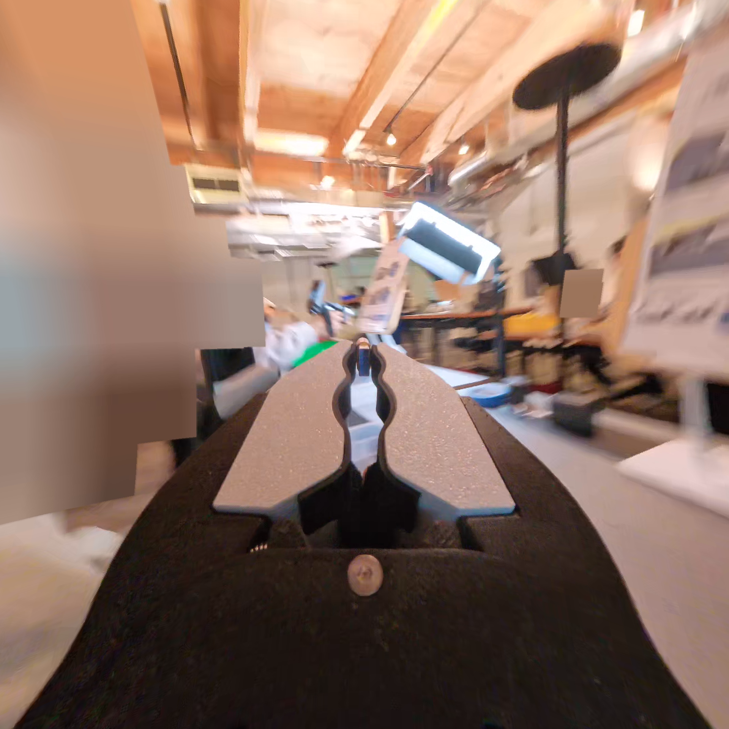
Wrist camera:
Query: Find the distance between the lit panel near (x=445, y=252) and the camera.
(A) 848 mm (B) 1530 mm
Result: A
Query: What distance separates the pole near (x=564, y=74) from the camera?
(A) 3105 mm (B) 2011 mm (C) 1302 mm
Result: C
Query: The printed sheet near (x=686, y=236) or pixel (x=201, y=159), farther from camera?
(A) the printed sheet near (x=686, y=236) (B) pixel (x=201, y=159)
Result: B
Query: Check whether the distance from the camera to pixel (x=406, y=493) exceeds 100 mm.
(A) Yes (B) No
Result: B
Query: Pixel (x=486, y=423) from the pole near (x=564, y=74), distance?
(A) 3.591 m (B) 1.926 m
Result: B
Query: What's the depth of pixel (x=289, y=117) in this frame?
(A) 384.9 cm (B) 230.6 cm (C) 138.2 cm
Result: A
